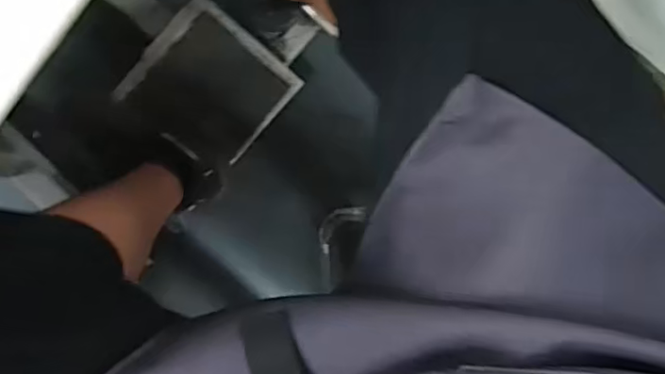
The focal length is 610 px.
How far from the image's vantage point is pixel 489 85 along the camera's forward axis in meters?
0.40

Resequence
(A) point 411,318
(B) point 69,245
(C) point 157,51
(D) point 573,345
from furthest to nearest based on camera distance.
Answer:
(C) point 157,51
(B) point 69,245
(A) point 411,318
(D) point 573,345

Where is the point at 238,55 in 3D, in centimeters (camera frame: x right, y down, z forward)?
(-14.9, -20.7, 92.8)

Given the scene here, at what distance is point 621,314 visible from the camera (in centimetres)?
35.7

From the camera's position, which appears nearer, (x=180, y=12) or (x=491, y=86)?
(x=491, y=86)

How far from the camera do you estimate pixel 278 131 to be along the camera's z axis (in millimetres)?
1046

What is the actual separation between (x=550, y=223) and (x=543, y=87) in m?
0.10

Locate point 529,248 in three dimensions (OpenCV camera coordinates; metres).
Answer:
(0.114, 0.035, 0.369)

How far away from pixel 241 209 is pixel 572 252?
2.480 feet

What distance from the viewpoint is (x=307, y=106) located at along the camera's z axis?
1.04m

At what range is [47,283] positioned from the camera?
57.8 centimetres

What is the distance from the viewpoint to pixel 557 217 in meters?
0.37

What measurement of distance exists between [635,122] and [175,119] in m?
0.69

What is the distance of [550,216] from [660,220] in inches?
2.30

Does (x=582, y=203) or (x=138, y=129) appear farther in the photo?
(x=138, y=129)

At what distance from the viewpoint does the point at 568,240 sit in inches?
14.40

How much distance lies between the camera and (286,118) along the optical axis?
104.2cm

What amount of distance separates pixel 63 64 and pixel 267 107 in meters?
0.32

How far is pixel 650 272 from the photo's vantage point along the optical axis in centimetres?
35.6

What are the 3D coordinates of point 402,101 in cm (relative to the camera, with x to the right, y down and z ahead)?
(4.8, -6.2, 44.0)

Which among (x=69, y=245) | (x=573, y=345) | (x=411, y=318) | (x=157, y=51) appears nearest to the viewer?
(x=573, y=345)

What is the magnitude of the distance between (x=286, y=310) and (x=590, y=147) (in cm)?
21.0

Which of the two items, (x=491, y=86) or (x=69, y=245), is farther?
(x=69, y=245)
